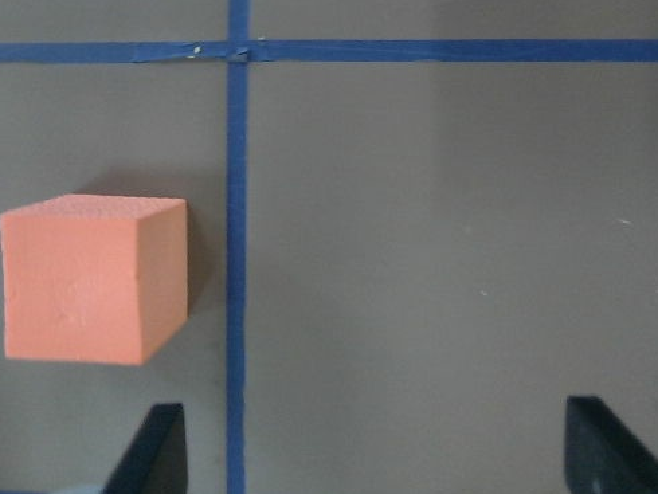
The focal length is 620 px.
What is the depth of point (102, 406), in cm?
32.6
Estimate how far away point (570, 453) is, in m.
0.14
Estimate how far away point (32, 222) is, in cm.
25.0
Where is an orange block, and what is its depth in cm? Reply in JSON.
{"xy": [94, 262], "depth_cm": 24.9}
